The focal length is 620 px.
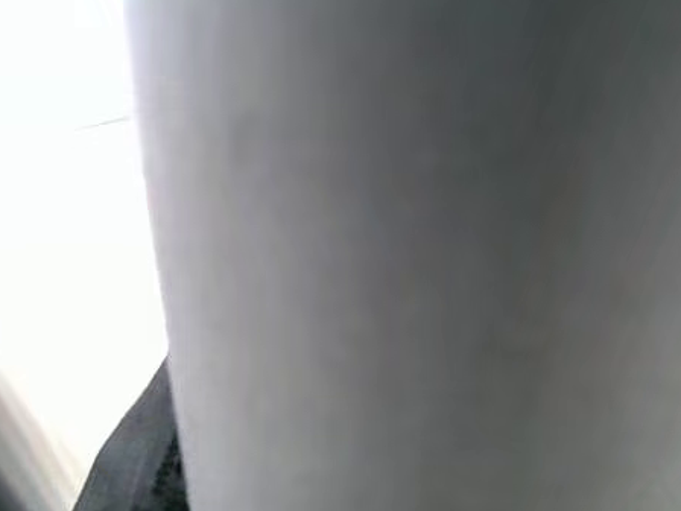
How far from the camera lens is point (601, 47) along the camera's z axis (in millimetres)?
43

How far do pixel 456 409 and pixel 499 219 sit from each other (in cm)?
1.7

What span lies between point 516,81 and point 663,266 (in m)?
0.020

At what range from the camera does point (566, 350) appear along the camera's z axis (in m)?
0.051

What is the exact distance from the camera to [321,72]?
0.045m

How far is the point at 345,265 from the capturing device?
5.0 centimetres

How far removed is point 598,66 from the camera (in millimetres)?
43

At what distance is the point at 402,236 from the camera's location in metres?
0.048

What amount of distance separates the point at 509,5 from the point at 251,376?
0.123ft

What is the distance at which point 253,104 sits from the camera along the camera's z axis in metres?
0.048

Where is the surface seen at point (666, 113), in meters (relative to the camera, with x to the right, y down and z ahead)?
(0.024, -0.010, 0.045)

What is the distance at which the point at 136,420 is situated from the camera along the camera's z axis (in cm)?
6.7

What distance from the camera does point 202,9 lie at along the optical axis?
1.86 inches

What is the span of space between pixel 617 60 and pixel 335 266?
1.00 inches

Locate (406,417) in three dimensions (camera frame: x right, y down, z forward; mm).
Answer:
(6, 14, 54)

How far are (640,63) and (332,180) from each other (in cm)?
2.3

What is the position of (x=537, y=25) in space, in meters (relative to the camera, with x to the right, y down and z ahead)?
(0.013, -0.016, 0.042)
